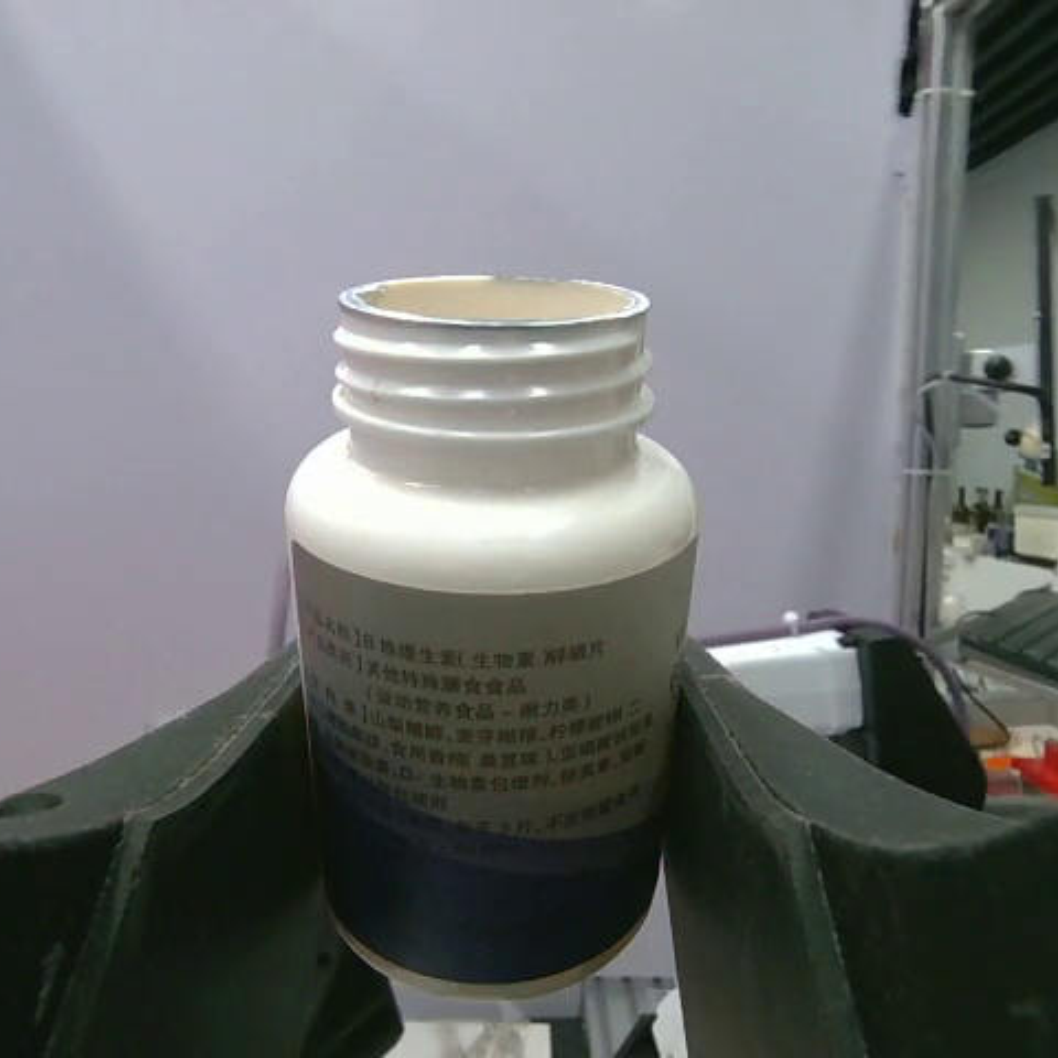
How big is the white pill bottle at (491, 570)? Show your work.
Real span ≈ 9.0 cm
Opposite edges: (491, 278), (491, 997)
Span in pixels = 997 - 278 = 719 px
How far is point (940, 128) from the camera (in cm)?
57.0
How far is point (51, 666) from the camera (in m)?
0.678
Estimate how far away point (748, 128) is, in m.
0.589
